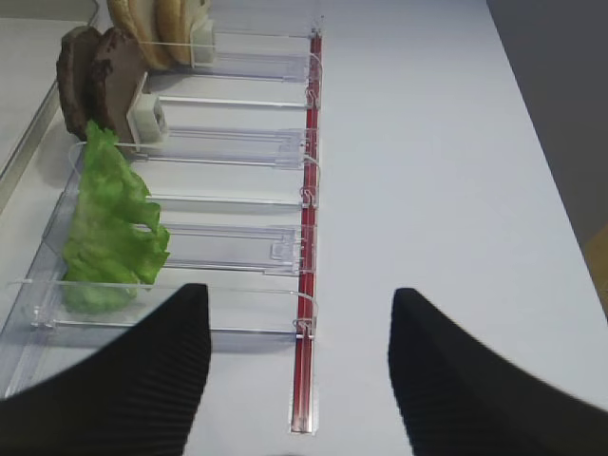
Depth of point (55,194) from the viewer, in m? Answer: 0.361
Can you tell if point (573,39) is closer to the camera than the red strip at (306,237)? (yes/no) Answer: No
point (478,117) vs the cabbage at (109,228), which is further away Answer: point (478,117)
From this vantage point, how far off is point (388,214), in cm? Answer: 36.3
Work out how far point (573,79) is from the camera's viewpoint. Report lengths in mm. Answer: 685
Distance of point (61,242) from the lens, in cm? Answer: 33.5
